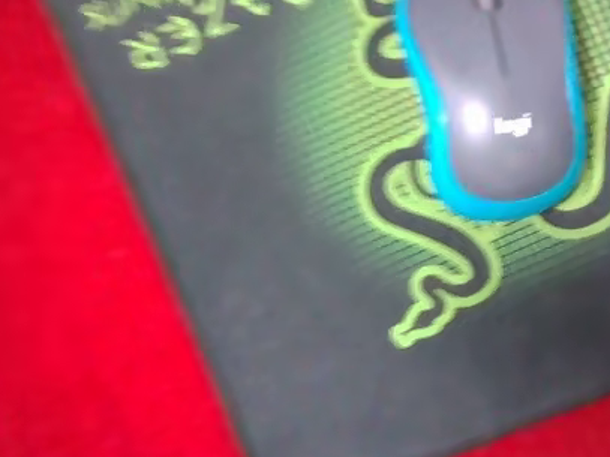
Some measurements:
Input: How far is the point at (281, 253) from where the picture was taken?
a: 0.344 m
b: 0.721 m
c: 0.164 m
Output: a
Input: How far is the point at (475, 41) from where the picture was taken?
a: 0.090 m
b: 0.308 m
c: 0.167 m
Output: b
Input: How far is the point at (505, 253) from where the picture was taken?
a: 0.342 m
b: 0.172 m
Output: a
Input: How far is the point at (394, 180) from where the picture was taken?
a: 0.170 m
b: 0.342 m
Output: b
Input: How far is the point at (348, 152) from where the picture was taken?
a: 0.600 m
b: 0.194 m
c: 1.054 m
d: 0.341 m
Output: d
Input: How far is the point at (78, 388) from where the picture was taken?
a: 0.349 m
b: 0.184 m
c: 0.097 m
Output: a
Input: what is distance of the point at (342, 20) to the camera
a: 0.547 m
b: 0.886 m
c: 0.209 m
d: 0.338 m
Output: d
